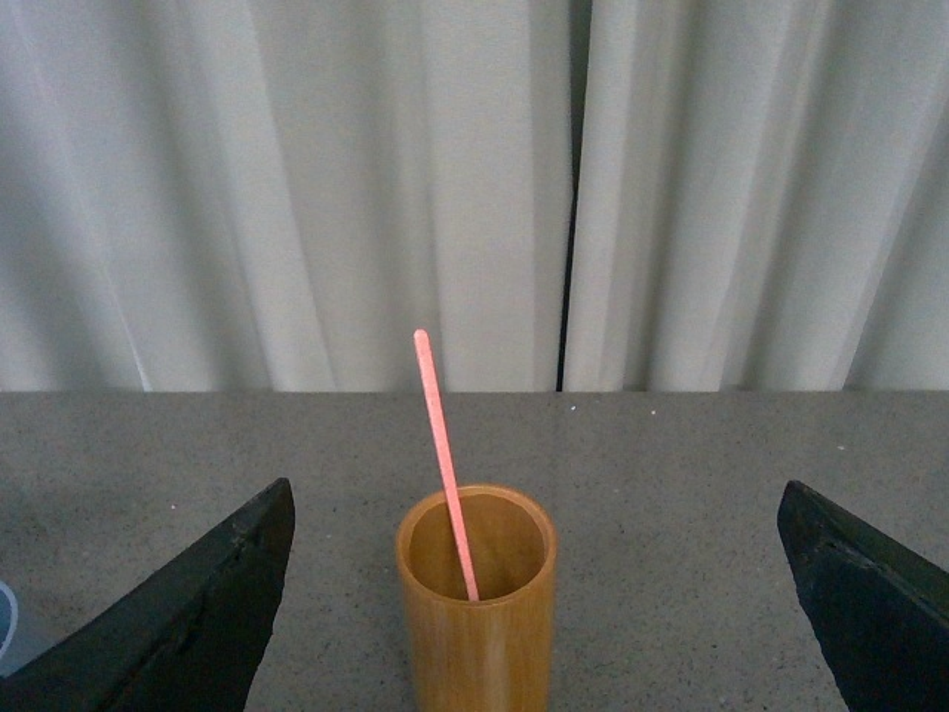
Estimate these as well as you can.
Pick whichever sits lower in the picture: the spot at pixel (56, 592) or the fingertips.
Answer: The spot at pixel (56, 592) is lower in the picture.
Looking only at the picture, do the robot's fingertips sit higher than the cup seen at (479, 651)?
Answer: Yes.
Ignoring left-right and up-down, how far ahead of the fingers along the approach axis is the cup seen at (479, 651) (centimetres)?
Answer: Still 9.1 cm.
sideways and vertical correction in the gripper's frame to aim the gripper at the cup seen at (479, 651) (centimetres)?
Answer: Go 0.6 cm left and 18.0 cm down.
